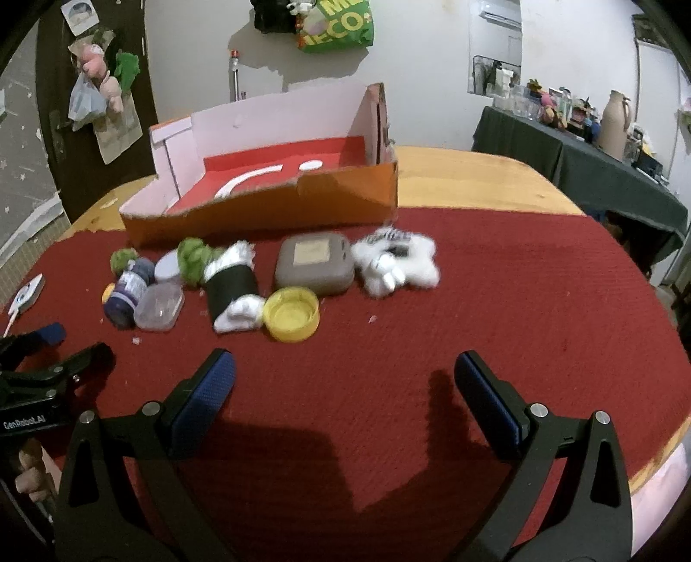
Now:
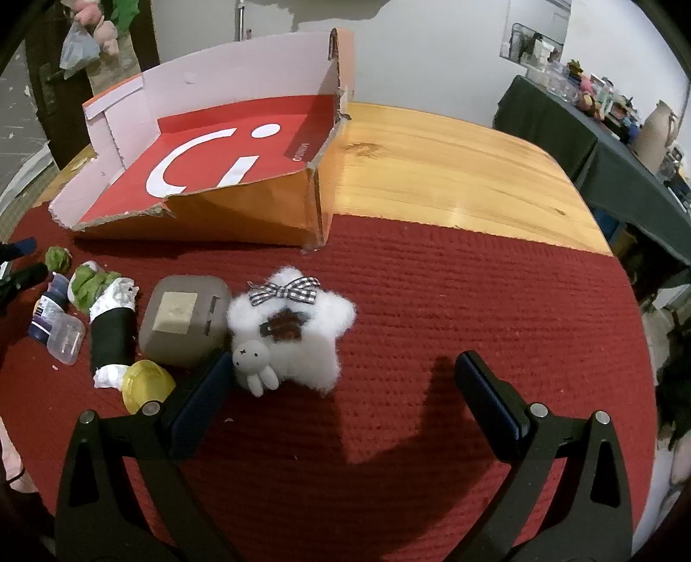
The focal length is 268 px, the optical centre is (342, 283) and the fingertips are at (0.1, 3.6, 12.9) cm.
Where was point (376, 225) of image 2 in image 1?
[424, 210]
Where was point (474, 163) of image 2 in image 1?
[472, 174]
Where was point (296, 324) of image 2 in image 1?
[403, 250]
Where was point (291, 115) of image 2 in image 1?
[327, 154]
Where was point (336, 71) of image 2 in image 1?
[373, 113]
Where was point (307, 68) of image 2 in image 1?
[339, 115]
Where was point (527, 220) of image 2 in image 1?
[521, 202]
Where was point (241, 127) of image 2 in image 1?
[286, 164]
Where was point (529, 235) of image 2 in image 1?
[523, 209]
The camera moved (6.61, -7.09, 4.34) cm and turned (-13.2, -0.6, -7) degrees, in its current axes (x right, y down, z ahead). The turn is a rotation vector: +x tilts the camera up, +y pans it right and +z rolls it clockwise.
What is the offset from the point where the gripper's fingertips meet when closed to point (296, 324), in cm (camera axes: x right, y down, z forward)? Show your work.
In image 1: (403, 250)
Lens distortion: small
With the camera's turn undone = (403, 250) rotated by (13.2, 0.6, 7) degrees = (417, 193)
Shift in y = 193 − 324 = -131 px
Pixels from centre = 193 − 283 = -90 px
Depth = (focal length × move down − pixels from centre × move ahead) / shift = (268 × (-7.09) − (-90) × 4.34) / (-131) = (-1900.12 − (-390.6)) / (-131) = -1509.52 / (-131) = 11.5 cm
Right of the camera = (x − centre x) × depth / focal length = (296 − 342) × 11.5 / 268 = -2.0 cm
Down from the camera = (y − centre y) × depth / focal length = (324 − 283) × 11.5 / 268 = 1.8 cm
From the fingertips = (right, down, depth) − fingertips = (-2.0, 1.8, 11.5) − (0.1, 3.6, 12.9) = (-2.1, -1.8, -1.4) cm
Would closing now pinch that exact spot? no
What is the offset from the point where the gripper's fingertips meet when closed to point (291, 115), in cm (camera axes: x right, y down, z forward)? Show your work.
In image 1: (327, 154)
Lens distortion: too large to triangulate
Depth ≈ 25.0 cm
Right of the camera ≈ -5.6 cm
Down from the camera ≈ -18.5 cm
From the fingertips = (right, down, depth) − fingertips = (-5.6, -18.5, 25.0) − (0.1, 3.6, 12.9) = (-5.7, -22.1, 12.1) cm
Would closing now pinch that exact spot? no
